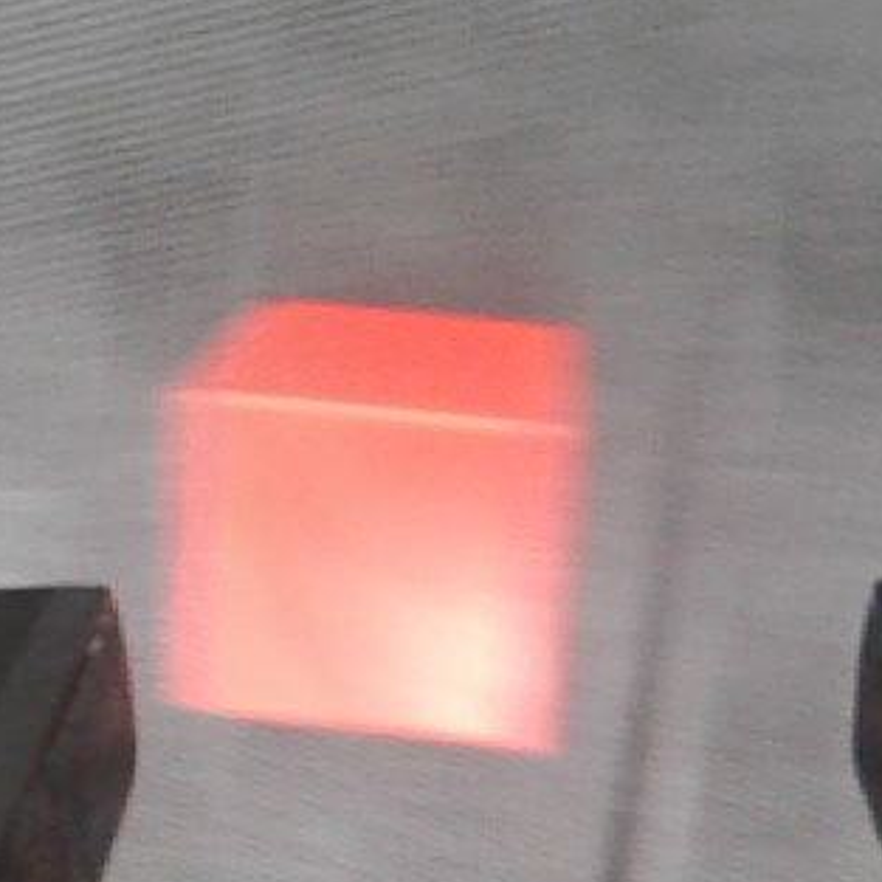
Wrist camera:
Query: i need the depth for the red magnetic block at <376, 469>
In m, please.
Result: The camera is separated from the red magnetic block at <376, 469> by 0.130 m.
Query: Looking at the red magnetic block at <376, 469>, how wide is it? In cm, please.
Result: Edge to edge, the red magnetic block at <376, 469> spans 4.9 cm.
